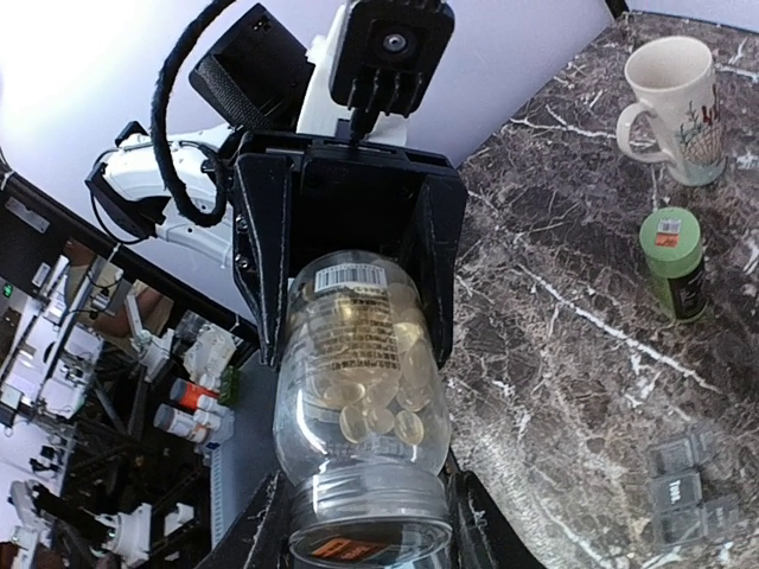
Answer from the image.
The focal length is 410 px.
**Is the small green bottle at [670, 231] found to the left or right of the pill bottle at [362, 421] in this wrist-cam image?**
right

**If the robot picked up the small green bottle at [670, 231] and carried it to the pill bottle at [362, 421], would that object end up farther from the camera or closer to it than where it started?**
closer

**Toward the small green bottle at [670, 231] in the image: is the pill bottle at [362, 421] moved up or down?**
up

